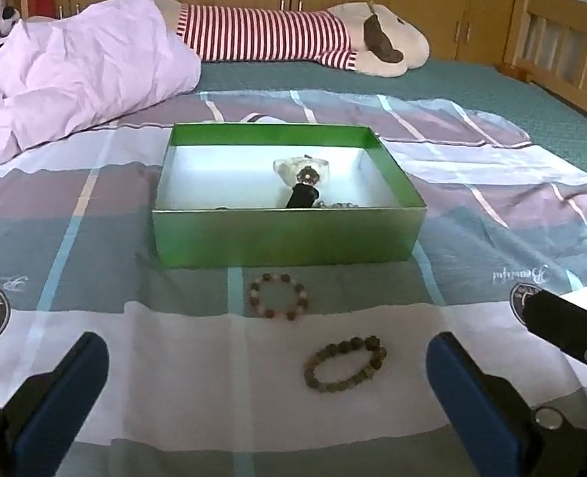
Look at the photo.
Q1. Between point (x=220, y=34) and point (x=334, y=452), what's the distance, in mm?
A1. roughly 1055 mm

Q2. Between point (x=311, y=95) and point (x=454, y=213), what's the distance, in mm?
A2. roughly 455 mm

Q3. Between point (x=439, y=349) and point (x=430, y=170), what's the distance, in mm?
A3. roughly 557 mm

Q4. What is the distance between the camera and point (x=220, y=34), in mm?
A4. roughly 985 mm

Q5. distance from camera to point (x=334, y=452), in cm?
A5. roughly 25.3 cm

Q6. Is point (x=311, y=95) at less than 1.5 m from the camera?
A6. yes

